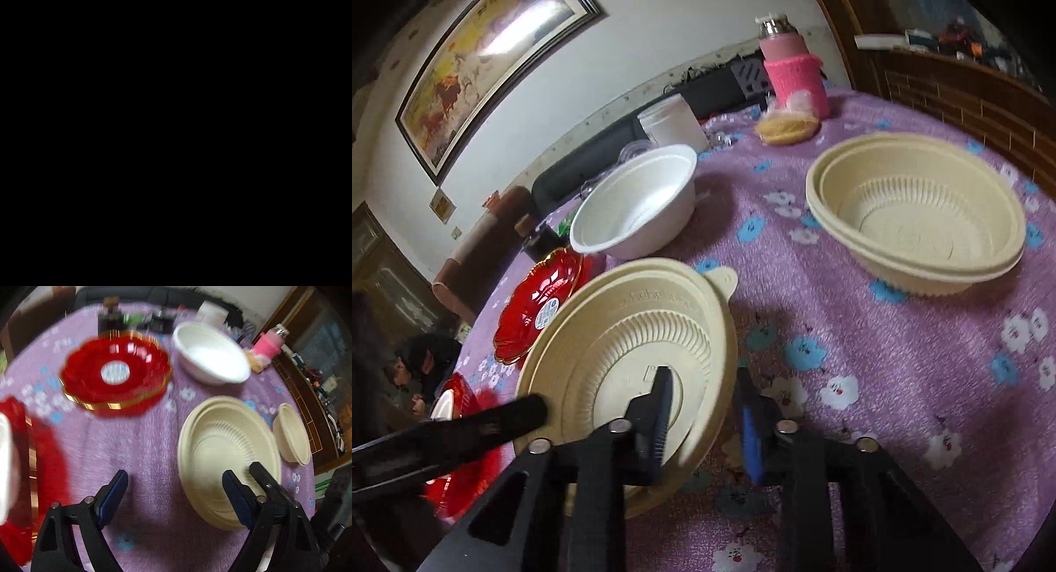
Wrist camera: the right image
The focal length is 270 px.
[request] How far is the purple flowered cloth at (902,352) from me, looking through this camera?
[reply] approx. 10.3 centimetres
[request] Guess how far the spot at pixel (633,108) is from the lens.
[reply] approx. 125.9 centimetres
[request] What's the distance to the spot at pixel (767,210) from the camera position?
[reply] approx. 21.0 centimetres
[request] Estimate the extra distance from the camera to the spot at pixel (861,419) compared with the spot at pixel (802,447).
[reply] approx. 3.0 centimetres
[request] How much distance separates the camera from the spot at pixel (907,408)?
[reply] approx. 8.8 centimetres
[request] Give me the direct distance from the spot at pixel (802,447) to the purple flowered cloth at (902,352).
[reply] approx. 8.0 centimetres
[request] Say the depth of the spot at pixel (675,413).
[reply] approx. 14.2 centimetres
